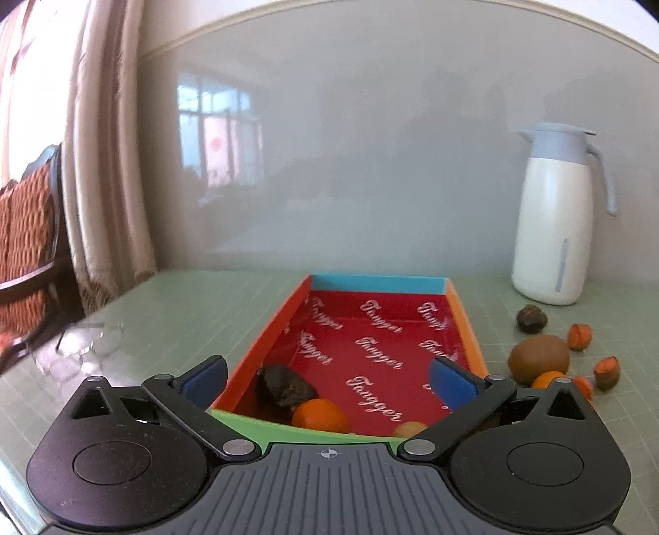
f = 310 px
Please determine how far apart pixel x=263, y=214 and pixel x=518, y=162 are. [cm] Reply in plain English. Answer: A straight line from pixel x=263, y=214 to pixel x=518, y=162 would be 47.9 centimetres long.
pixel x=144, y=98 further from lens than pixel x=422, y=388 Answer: yes
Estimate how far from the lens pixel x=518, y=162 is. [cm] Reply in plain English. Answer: The distance from the camera to pixel x=518, y=162 is 42.6 centimetres.
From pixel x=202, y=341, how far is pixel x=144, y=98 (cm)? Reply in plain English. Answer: From pixel x=202, y=341 to pixel x=144, y=98 it is 62.2 centimetres.
